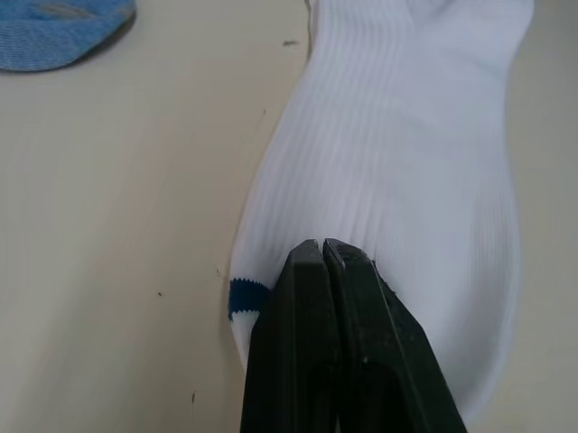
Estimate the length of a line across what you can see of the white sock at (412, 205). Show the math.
Real size ≈ 8.7 cm
Edge pixels: (249, 197), (515, 211)
Apparent size = √((515 − 249)² + (211 − 197)²) = 266 px
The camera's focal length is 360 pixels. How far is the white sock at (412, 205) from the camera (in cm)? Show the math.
Distance = focal length × real size / apparent size = 360 × 8.7 / 266 = 11.8 cm
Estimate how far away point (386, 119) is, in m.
0.13
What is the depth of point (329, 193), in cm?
10.9
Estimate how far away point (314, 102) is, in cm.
13.0
